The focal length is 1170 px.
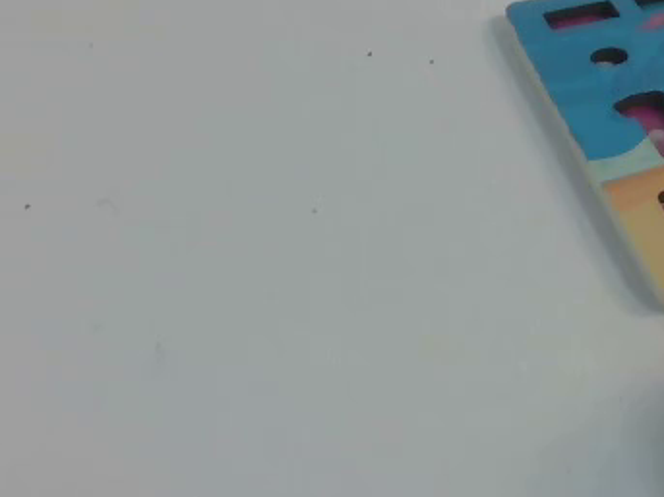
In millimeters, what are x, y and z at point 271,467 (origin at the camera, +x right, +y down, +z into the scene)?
(-15, 55, 292)

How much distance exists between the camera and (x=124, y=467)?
300 mm

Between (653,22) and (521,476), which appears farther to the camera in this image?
(653,22)

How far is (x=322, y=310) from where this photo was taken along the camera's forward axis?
0.338 metres

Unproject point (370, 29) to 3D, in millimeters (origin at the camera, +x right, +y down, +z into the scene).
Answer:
(15, -85, 472)

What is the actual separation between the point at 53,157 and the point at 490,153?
15.8 centimetres

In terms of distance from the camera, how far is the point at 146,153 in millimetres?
424

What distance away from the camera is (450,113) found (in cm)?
41.3

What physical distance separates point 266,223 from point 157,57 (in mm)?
133

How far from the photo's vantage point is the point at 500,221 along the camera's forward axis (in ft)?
1.180

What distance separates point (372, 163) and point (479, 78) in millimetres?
61

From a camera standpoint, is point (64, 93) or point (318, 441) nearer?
point (318, 441)

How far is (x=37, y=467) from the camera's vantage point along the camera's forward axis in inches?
11.98

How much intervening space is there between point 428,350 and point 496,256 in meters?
0.044

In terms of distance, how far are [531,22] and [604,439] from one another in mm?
207

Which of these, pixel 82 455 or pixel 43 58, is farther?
pixel 43 58

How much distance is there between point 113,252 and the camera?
1.239ft

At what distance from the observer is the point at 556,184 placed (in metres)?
0.370

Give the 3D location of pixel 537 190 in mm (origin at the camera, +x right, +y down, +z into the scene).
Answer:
(64, -18, 369)

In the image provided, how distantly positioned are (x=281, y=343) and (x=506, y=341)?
6.2 centimetres

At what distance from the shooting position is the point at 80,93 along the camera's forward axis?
467mm
